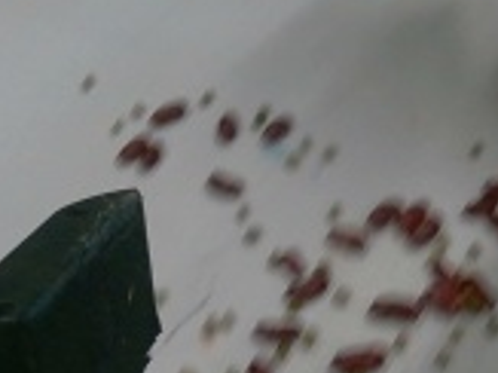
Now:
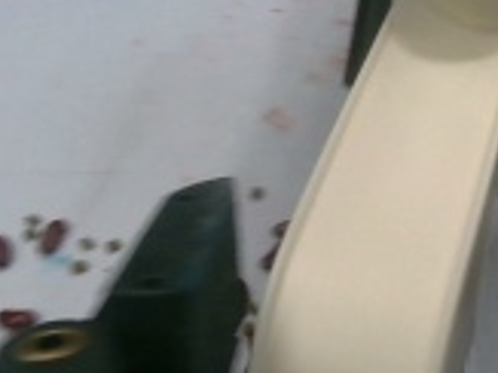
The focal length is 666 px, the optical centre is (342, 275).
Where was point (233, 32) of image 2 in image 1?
[492, 12]
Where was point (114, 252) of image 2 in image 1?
[326, 159]
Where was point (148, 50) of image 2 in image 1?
[408, 7]
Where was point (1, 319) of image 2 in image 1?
[213, 185]
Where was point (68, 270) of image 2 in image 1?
[283, 162]
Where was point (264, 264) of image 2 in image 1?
[469, 209]
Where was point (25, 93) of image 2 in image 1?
[288, 12]
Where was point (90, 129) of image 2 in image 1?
[337, 55]
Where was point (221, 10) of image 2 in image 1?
out of view
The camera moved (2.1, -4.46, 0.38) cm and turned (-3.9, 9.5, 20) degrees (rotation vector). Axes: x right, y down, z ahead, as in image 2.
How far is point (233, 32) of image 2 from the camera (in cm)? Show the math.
Match in image 1: (492, 12)
Lens distortion: small
Corrected for the turn = (492, 12) rotated by (3.9, -9.5, -20) degrees = (276, -55)
Disparity in y = -55 − 32 = -87 px
Pixels from centre = -55 − 275 = -330 px
Depth = (focal length × move down − pixels from centre × move ahead) / disparity = (666 × (-4.46) − (-330) × 0.38) / (-87) = (-2970.36 − (-125.4)) / (-87) = -2844.96 / (-87) = 32.7 cm
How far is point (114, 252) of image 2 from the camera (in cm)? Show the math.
Match in image 1: (326, 159)
Lens distortion: small
Corrected for the turn = (326, 159) rotated by (3.9, -9.5, -20) degrees = (167, 142)
Disparity in y = 142 − 252 = -110 px
Pixels from centre = 142 − 275 = -133 px
Depth = (focal length × move down − pixels from centre × move ahead) / disparity = (666 × (-4.46) − (-133) × 0.38) / (-110) = (-2970.36 − (-50.54)) / (-110) = -2919.82 / (-110) = 26.5 cm
